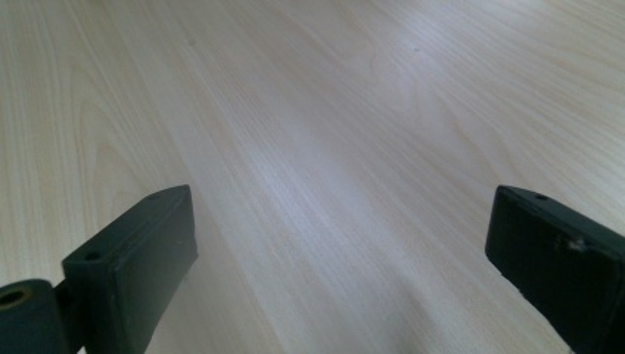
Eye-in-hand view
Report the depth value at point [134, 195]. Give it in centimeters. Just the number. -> 16.8
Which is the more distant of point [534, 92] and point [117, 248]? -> point [534, 92]
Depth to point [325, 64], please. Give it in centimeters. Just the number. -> 21.6
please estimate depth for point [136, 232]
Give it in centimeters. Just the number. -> 6.9
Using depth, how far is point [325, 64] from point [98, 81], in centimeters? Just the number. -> 15.3
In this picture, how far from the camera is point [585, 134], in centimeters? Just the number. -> 18.2
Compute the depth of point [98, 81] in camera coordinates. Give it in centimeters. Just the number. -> 21.3
